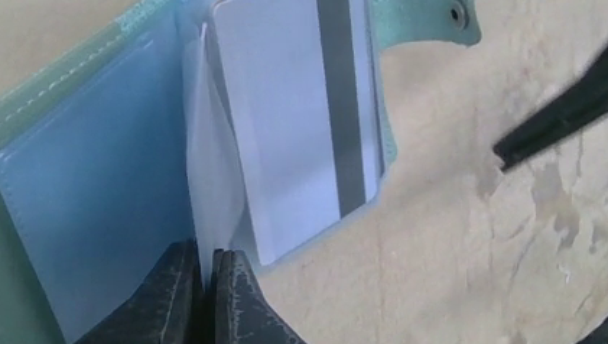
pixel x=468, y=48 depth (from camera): 27.7 centimetres
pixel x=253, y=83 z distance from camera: 17.6 centimetres
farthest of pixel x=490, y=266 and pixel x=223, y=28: Pixel x=490, y=266
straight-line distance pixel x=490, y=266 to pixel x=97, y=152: 21.4 centimetres
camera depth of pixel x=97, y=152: 12.6 centimetres
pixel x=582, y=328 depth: 34.1 centimetres
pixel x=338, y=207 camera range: 21.4 centimetres
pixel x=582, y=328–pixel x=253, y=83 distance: 25.2 centimetres
